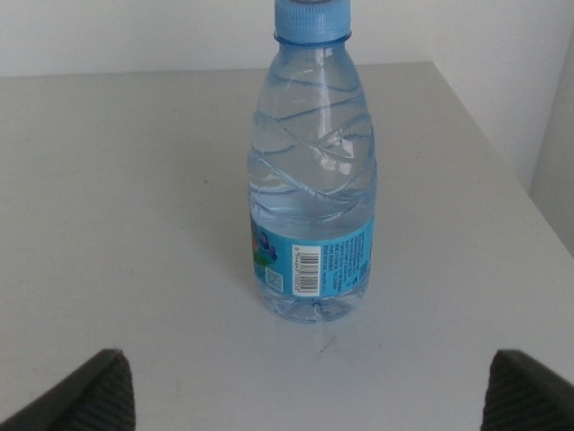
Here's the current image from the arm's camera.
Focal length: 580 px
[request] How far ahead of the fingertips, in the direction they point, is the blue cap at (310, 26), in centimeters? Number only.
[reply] 14.7
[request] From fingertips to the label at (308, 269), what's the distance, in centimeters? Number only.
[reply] 17.2
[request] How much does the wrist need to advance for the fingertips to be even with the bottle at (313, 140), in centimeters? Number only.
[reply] 15.5
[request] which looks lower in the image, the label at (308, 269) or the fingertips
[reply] the fingertips
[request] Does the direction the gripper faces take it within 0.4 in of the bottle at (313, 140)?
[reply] nope
